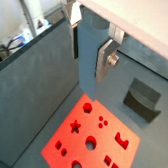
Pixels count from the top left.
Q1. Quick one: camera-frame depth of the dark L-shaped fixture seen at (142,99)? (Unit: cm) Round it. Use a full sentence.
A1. The dark L-shaped fixture seen at (142,99) is at a depth of 46cm.

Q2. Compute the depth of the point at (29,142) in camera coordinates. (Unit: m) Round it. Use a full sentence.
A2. In camera coordinates, the point at (29,142) has a depth of 0.37m.

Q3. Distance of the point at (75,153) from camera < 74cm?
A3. Yep.

